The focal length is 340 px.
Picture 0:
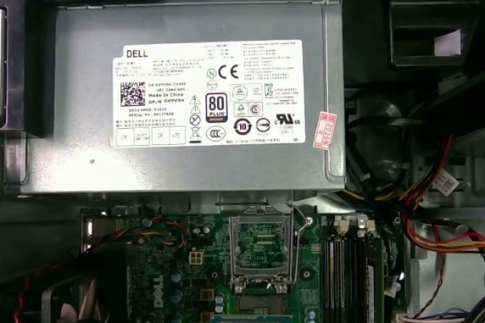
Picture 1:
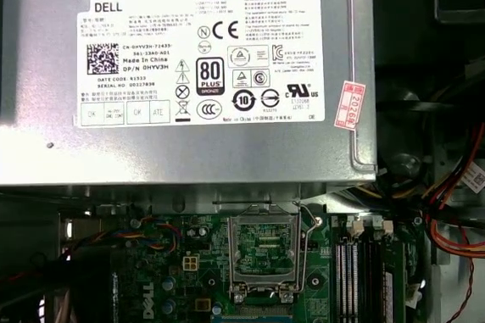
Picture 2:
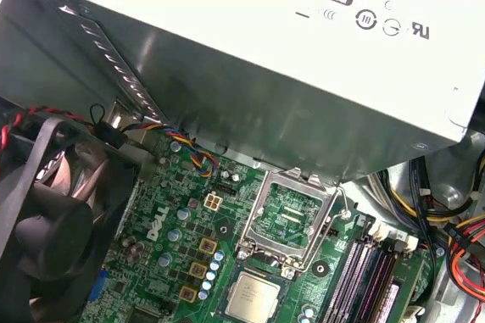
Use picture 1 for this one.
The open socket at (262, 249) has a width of 49 millimetres.
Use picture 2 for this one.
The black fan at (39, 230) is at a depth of 131 millimetres.
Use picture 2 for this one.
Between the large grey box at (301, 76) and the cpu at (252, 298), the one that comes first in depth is the large grey box.
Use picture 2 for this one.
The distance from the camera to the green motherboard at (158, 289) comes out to 243 millimetres.
